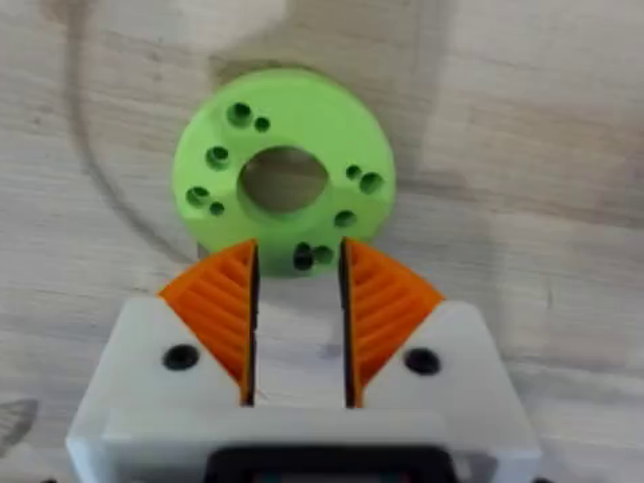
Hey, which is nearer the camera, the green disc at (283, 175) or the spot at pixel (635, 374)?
the green disc at (283, 175)

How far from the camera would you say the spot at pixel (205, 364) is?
14.0 centimeters

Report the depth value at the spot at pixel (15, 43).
17.7 centimeters

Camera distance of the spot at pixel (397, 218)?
22.6 centimeters

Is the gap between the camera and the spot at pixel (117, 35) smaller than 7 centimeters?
no

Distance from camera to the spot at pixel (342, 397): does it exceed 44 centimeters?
no

